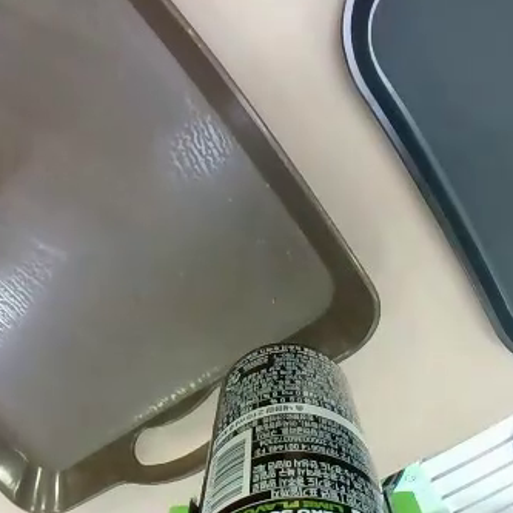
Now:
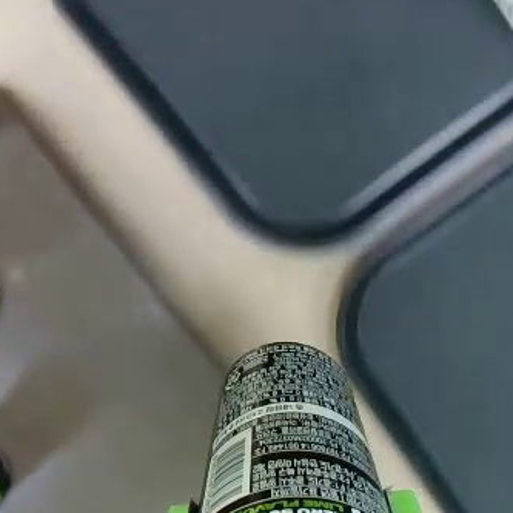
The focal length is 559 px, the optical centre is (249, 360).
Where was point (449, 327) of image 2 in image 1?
[476, 39]
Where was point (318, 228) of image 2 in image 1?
out of view
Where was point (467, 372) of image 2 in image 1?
[500, 97]
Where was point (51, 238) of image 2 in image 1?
out of view
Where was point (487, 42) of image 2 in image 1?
out of view
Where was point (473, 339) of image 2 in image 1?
[506, 59]
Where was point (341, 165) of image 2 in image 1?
out of view
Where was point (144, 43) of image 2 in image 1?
out of view
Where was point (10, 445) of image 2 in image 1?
out of view
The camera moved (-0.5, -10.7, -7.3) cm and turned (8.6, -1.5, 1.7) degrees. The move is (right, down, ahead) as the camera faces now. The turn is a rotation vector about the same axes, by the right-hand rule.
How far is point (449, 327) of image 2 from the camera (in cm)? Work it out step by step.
Same point in image 1: (476, 39)
Lens distortion: too large to triangulate
Depth ~ 32.2 cm
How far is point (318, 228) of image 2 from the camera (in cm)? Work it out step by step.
Same point in image 1: out of view, so can't triangulate
Depth ~ 30.9 cm
